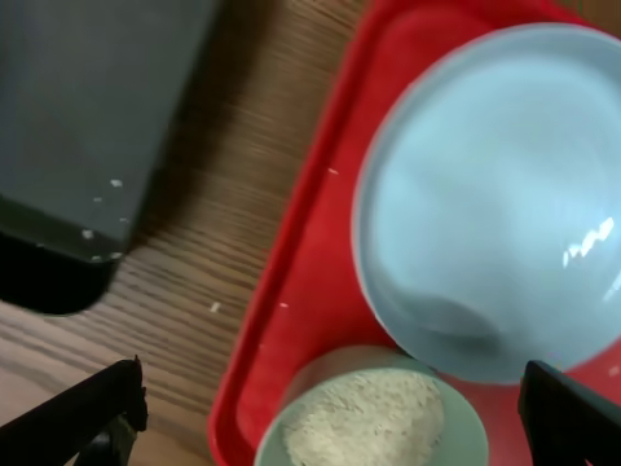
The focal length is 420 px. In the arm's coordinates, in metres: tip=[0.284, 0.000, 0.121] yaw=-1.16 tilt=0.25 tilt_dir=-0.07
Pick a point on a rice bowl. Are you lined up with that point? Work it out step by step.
Rice bowl: at (366, 417)
Spot straight below the gripper: (303, 241)
Offset right in the image ≈ 0.035 m
Offset up in the image ≈ -0.103 m
Image right, in the arm's axes = (cos(yaw), sin(yaw)) = (cos(-1.16), sin(-1.16)) = (0.399, -0.917)
Image up, in the arm's axes = (-sin(yaw), cos(yaw)) = (0.917, 0.399)
Move = offset right × image right + offset up × image up = 0.035 × (0.399, -0.917) + (-0.103) × (0.917, 0.399) = (-0.080, -0.073) m
Goal = tip + move = (0.284, 0.000) + (-0.080, -0.073) = (0.204, -0.073) m
Distance to move = √((-0.080)² + (-0.073)²) = 0.108 m
Lined up (within 0.02 m)? 0.108 ≥ 0.02, so no
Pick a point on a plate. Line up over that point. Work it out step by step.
Plate: at (528, 194)
Spot straight below the gripper: (303, 241)
Offset right in the image ≈ 0.123 m
Offset up in the image ≈ 0.024 m
Image right, in the arm's axes = (cos(yaw), sin(yaw)) = (cos(-1.16), sin(-1.16)) = (0.399, -0.917)
Image up, in the arm's axes = (-sin(yaw), cos(yaw)) = (0.917, 0.399)
Move = offset right × image right + offset up × image up = 0.123 × (0.399, -0.917) + 0.024 × (0.917, 0.399) = (0.071, -0.103) m
Goal = tip + move = (0.284, 0.000) + (0.071, -0.103) = (0.355, -0.103) m
Distance to move = √(0.071² + (-0.103)²) = 0.125 m
Lined up already (within 0.02 m)? 0.125 ≥ 0.02, so no
